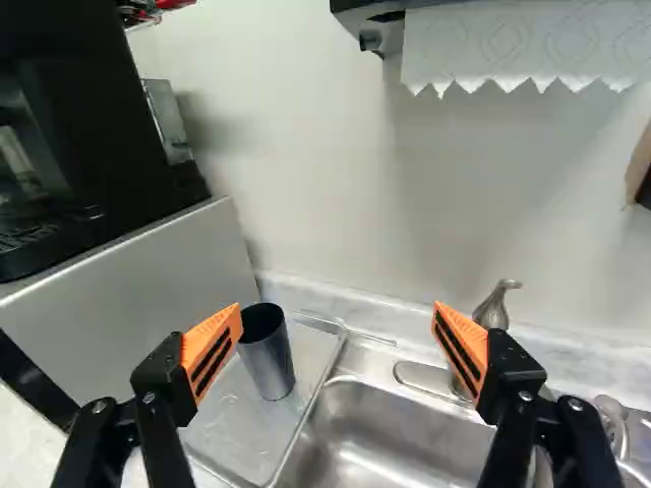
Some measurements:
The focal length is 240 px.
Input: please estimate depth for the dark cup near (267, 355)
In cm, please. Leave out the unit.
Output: 37.9
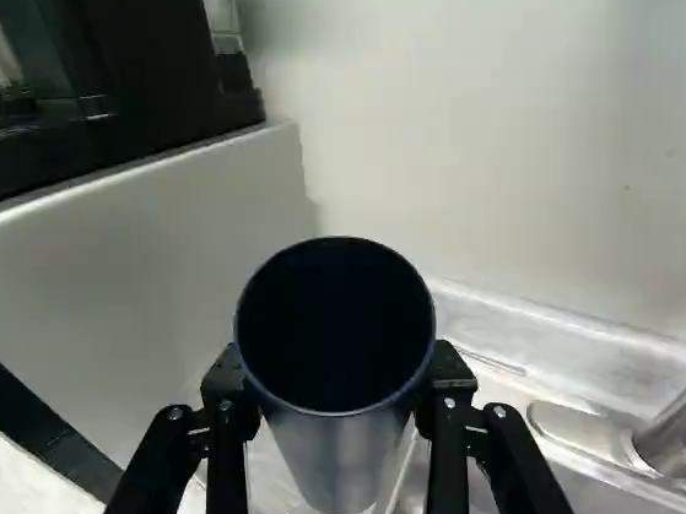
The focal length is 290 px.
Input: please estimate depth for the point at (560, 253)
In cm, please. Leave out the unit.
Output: 36.9
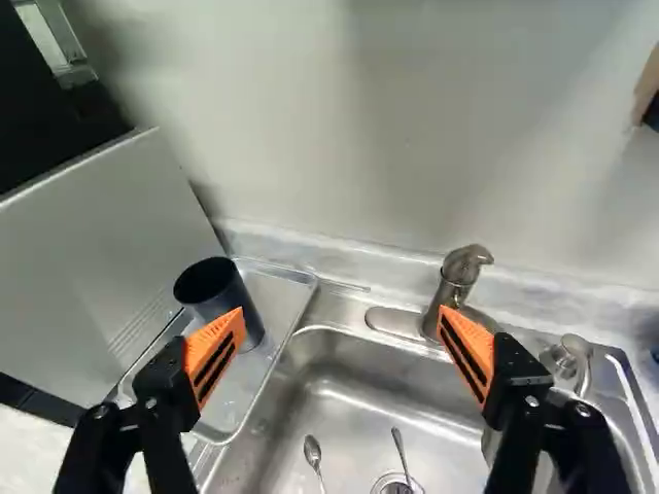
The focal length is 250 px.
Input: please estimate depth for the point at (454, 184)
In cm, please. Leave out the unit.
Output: 37.0
